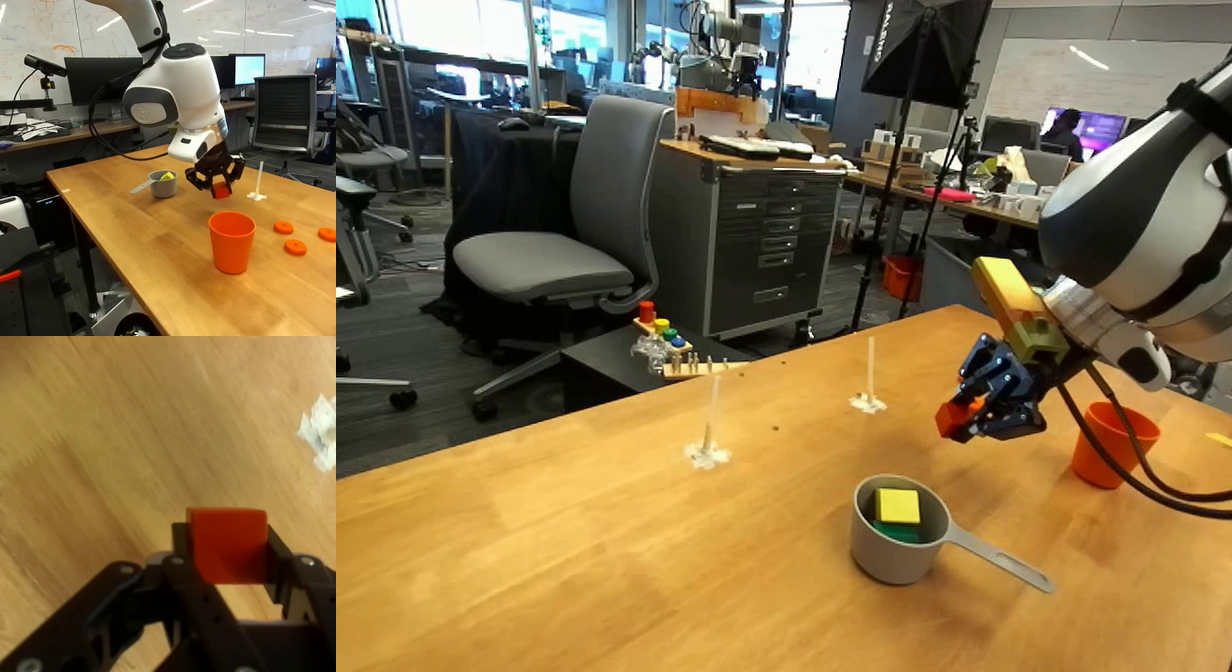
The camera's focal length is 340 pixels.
Q1. The surface at column 200, row 458 from the orange block @ column 232, row 548, distance?
A1. approximately 8.4 centimeters

Q2. Please tell me whether the surface at column 189, row 496 or the orange block @ column 232, row 548 is farther from the camera.
A2. the surface at column 189, row 496

Q3. Can you estimate how far the surface at column 249, row 583 is from the surface at column 310, row 487?
A3. approximately 12.1 centimeters

